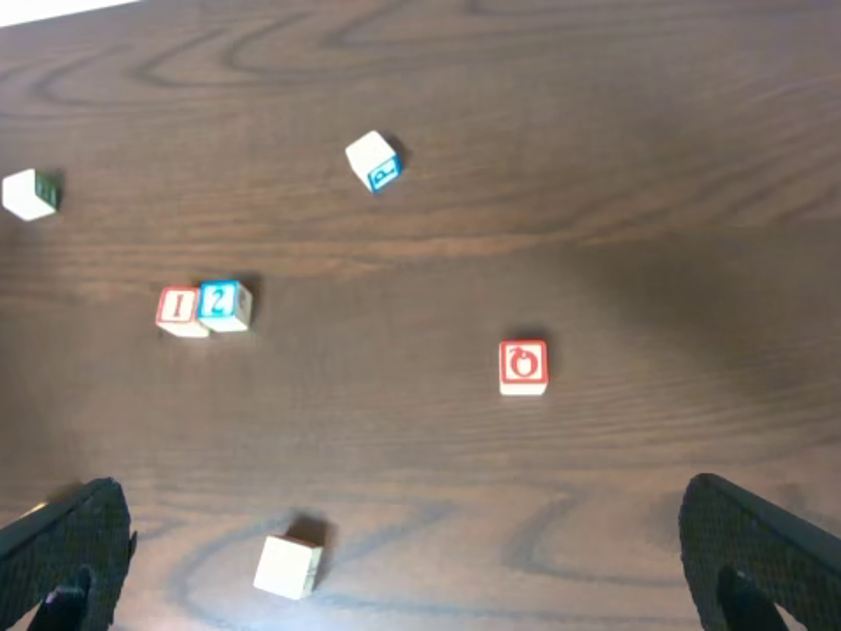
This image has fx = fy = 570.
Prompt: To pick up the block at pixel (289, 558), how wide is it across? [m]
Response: I'd estimate 0.037 m.

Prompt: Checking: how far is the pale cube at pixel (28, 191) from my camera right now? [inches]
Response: Maybe 19.4 in.

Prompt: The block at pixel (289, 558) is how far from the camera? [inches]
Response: Around 14.0 in.

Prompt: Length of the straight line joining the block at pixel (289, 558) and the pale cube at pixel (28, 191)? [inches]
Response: roughly 15.3 in

